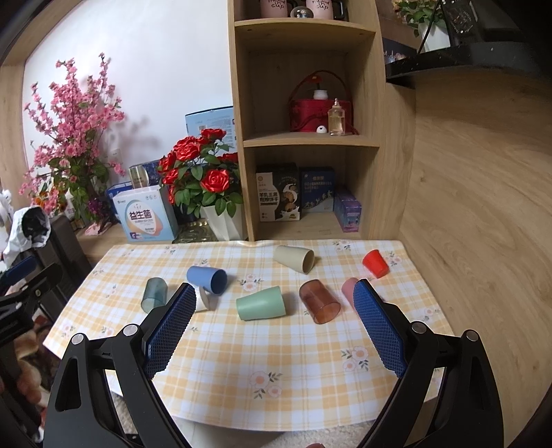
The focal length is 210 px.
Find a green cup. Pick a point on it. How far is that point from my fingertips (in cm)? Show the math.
Where the fingertips would meet: at (274, 287), depth ≈ 12.9 cm
Green cup: at (265, 304), depth ≈ 44.8 cm
Ahead = object depth - fingertip depth = 44.8 - 12.9 = 31.9 cm
Right of the fingertips ≈ -1.6 cm
Down from the fingertips ≈ 12.8 cm
Distance = sqrt(ahead^2 + right^2 + down^2) = sqrt(31.9^2 + (-1.6)^2 + 12.8^2) = 34.4 cm
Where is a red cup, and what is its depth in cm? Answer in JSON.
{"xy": [374, 262], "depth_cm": 56.0}
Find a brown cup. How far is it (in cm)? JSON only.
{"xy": [323, 307], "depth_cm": 41.7}
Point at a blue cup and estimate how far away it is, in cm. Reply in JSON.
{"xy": [213, 279], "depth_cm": 53.9}
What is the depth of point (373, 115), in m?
0.55
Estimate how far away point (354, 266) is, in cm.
60.9
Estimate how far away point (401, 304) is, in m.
0.46
